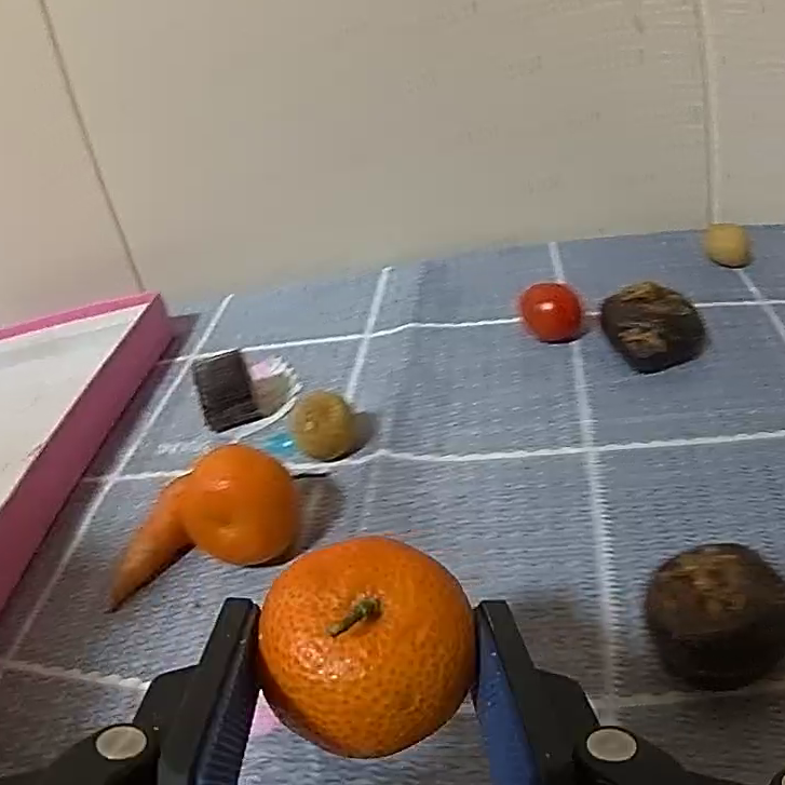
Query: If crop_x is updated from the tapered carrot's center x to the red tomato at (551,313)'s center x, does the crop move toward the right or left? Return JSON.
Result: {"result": "right"}
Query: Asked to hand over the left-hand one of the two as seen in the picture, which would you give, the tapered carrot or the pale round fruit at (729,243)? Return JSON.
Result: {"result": "the tapered carrot"}
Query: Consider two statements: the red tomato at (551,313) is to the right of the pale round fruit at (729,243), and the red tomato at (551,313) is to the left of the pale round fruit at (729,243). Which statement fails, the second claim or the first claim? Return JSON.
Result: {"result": "the first claim"}
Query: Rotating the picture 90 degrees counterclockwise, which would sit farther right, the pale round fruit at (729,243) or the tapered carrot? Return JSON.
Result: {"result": "the tapered carrot"}
